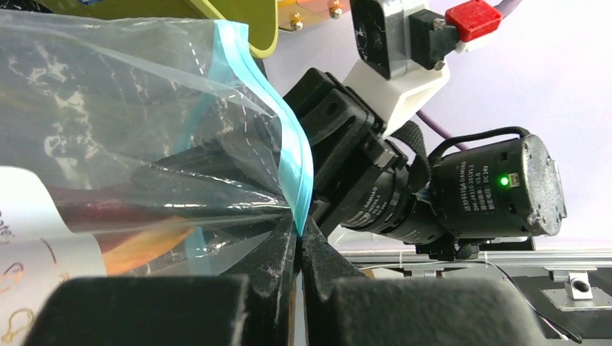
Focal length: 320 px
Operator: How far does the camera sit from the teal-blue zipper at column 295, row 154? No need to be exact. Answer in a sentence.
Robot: From the viewpoint of this photo, the teal-blue zipper at column 295, row 154 is 13 cm away.
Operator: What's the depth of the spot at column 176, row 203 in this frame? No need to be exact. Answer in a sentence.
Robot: The distance from the camera to the spot at column 176, row 203 comes out to 14 cm.
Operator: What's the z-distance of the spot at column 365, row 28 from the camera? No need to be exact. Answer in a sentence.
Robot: In this image, the depth of the spot at column 365, row 28 is roughly 16 cm.
